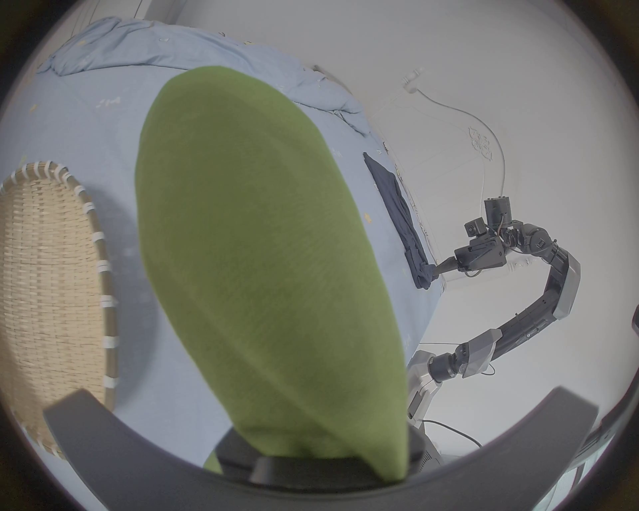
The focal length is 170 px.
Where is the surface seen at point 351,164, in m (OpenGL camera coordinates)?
(0.115, 0.322, -0.563)

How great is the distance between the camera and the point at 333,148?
512mm

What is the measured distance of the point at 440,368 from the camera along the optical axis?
0.387 meters

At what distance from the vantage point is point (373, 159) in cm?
74.0

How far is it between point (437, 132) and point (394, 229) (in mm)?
796

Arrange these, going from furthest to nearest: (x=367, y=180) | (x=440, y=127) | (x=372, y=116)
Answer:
1. (x=372, y=116)
2. (x=440, y=127)
3. (x=367, y=180)

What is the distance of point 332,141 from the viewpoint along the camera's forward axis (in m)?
0.531

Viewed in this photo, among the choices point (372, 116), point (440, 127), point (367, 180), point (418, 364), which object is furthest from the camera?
point (372, 116)

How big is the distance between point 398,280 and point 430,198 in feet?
2.371

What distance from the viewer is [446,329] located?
0.892 m

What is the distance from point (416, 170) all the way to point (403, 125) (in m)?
0.343

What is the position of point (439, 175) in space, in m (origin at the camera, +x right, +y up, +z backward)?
(0.720, 0.476, -0.840)

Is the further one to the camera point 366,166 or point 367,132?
point 367,132

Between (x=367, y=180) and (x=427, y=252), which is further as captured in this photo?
(x=427, y=252)

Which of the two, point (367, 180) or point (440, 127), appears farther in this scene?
point (440, 127)

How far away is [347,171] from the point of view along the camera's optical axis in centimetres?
52.2

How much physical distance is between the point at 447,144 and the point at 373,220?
84.2 cm

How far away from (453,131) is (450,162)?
19.9cm

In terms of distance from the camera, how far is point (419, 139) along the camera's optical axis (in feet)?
2.861

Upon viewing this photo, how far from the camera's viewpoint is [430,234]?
3.098ft

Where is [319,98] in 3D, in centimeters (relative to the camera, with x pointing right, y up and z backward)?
(0.1, 61.8, -53.1)

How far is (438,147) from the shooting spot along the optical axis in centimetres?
80.0

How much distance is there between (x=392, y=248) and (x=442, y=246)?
0.606 m
